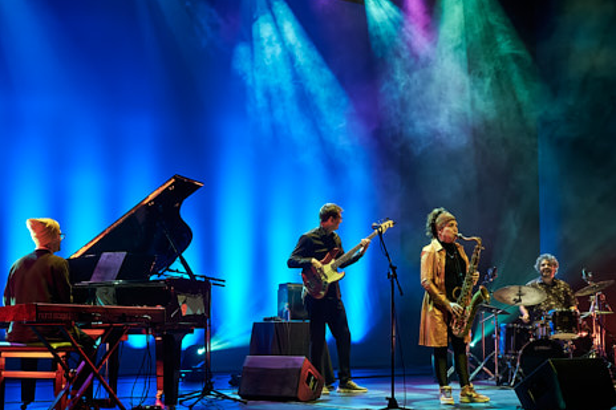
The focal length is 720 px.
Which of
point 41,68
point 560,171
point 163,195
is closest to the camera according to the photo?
point 163,195

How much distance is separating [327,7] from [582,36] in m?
3.88

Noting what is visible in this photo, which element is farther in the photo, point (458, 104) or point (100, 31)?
point (458, 104)

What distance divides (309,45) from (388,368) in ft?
16.4

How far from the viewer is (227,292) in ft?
31.8

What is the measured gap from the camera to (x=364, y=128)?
11299 millimetres

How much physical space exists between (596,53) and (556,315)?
502 centimetres

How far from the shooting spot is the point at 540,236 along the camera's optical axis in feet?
36.3

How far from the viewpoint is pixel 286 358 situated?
6146 mm

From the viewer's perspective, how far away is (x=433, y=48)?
38.9 ft

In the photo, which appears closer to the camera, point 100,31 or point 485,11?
point 100,31

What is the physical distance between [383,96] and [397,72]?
49 centimetres

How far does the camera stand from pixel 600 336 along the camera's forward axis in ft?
26.1

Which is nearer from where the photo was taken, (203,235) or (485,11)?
(203,235)

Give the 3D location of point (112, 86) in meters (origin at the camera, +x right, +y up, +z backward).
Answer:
(-2.50, 1.51, -9.34)

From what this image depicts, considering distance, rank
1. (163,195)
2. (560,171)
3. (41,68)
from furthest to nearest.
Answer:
(560,171) → (41,68) → (163,195)

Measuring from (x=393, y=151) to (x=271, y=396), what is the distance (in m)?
6.19

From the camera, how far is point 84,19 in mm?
9271

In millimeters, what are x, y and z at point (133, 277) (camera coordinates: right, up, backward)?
(-1332, -558, -5548)

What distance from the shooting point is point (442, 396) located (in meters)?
5.28

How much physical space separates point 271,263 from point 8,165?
3.62 meters

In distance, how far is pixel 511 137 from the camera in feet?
38.8

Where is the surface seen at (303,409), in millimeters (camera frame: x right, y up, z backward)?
(-34, -1514, -5325)
